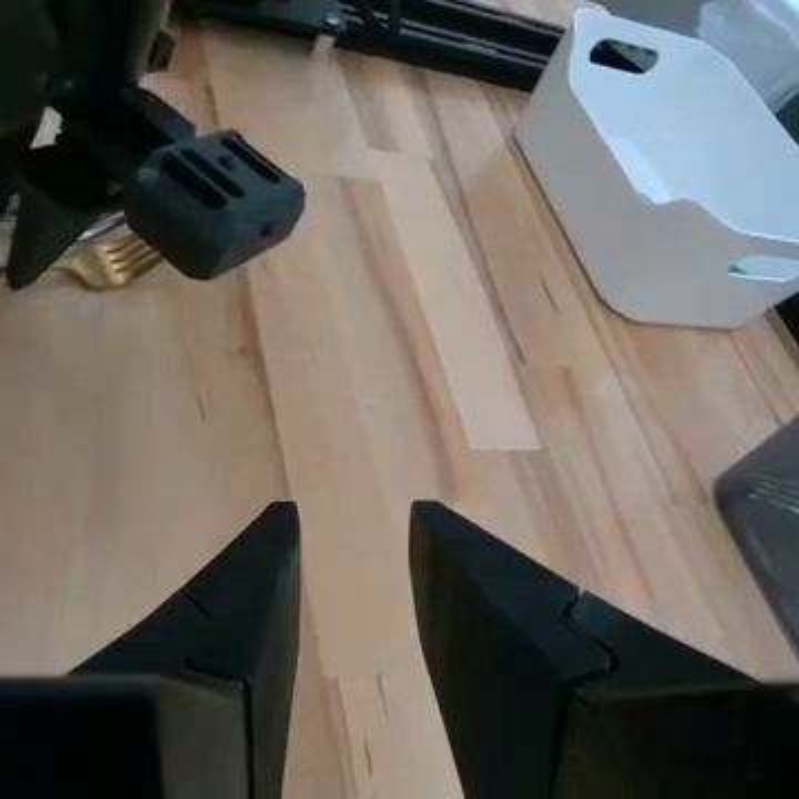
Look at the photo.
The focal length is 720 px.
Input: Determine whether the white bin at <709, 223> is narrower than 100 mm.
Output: Nope
